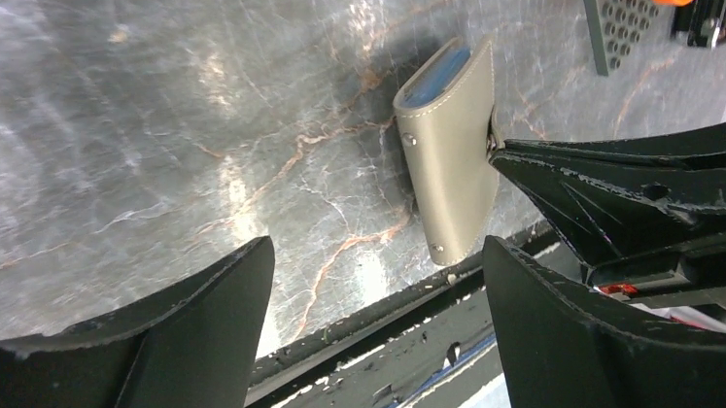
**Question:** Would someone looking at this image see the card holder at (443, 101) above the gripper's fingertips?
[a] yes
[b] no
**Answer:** [a] yes

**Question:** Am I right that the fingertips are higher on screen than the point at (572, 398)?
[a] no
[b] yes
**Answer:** [b] yes

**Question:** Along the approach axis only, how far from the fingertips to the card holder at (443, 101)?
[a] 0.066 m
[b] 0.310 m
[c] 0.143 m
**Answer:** [a] 0.066 m

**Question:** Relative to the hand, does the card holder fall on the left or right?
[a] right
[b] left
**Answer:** [a] right

